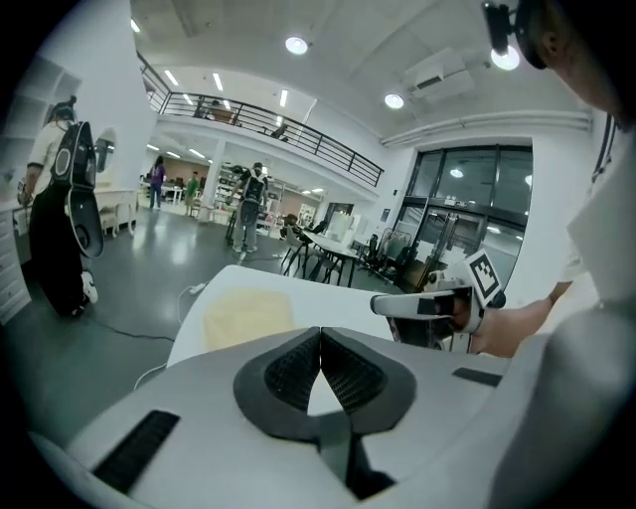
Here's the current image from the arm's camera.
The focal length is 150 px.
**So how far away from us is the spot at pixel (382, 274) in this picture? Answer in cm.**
460.2 cm.

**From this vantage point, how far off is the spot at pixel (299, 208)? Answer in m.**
8.467 m.

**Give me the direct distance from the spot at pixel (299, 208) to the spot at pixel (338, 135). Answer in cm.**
465.0 cm.

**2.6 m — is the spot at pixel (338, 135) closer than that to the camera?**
No.

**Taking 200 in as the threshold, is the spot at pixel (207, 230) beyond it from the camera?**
No.

